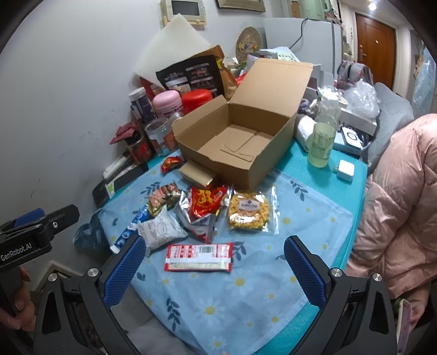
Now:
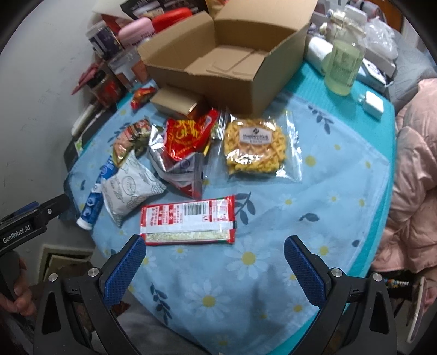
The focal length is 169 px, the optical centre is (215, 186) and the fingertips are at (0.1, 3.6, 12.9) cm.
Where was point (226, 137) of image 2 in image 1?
[230, 205]
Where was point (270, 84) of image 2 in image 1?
[264, 166]
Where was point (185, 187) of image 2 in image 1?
[202, 234]
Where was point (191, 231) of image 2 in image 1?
[203, 263]
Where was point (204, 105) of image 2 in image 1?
[217, 180]
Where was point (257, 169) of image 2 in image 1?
[248, 226]
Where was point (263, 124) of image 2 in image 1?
[255, 197]
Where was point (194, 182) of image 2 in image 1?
[207, 232]
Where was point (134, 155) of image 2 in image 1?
[166, 209]
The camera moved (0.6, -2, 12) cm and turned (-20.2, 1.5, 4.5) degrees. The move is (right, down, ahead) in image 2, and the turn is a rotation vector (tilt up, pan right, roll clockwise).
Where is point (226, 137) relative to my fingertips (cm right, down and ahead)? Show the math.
Match in image 1: (230, 205)
Lens distortion: small
Without the rotation = (230, 205) rotated by (20.2, -1.5, -4.5) degrees = (225, 144)
Shift in y = 144 - 137 = 7 px, too small to triangulate
Estimated depth ≈ 21.0 cm
Right of the camera ≈ 1.5 cm
Down from the camera ≈ -6.2 cm
Offset = (right, down, depth) - fingertips = (1.5, -6.2, 21.0) - (0.1, 3.6, 12.9) = (1.4, -9.8, 8.1) cm
Would the fingertips close on that exact spot? no
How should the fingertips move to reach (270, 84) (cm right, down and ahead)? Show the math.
Match in image 1: (264, 166)
Lens distortion: too large to triangulate
Estimated depth ≈ 19.7 cm
Right of the camera ≈ 7.9 cm
Down from the camera ≈ -14.3 cm
Offset = (right, down, depth) - fingertips = (7.9, -14.3, 19.7) - (0.1, 3.6, 12.9) = (7.8, -17.9, 6.8) cm
Would the fingertips close on that exact spot? no
